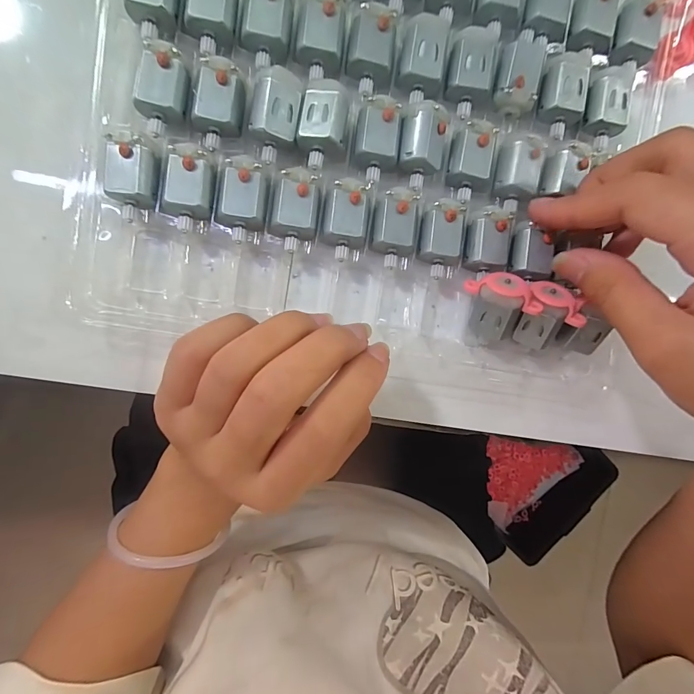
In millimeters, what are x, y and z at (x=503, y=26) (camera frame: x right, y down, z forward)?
(70, -143, 171)

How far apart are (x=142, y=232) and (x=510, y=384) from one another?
0.190m

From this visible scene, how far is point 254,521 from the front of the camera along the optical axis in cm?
30.0

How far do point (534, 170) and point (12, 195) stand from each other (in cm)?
22.6

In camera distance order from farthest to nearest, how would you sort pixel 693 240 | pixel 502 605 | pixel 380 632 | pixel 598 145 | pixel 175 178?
pixel 502 605 → pixel 380 632 → pixel 598 145 → pixel 175 178 → pixel 693 240

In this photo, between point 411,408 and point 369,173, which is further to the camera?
point 411,408

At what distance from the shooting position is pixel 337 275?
0.181m

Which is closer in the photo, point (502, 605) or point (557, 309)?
point (557, 309)

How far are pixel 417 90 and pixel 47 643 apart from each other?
0.345 metres

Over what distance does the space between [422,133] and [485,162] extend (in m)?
0.031

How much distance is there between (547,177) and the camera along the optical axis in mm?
178

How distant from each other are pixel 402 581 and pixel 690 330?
22.0 centimetres

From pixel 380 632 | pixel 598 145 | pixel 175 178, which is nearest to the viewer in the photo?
pixel 175 178

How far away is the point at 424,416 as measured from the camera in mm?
193

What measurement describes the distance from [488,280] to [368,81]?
0.328 feet

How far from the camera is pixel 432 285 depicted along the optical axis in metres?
0.187

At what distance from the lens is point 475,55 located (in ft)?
0.539

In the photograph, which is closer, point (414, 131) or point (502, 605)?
point (414, 131)

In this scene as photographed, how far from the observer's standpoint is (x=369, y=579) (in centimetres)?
25.3

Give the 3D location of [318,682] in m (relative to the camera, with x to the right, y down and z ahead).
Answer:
(-0.014, 0.163, 0.186)

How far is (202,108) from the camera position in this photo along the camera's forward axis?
0.153 meters

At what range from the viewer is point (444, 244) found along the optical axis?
0.558 ft

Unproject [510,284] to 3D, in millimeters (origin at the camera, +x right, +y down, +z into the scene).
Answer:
(71, -27, 166)
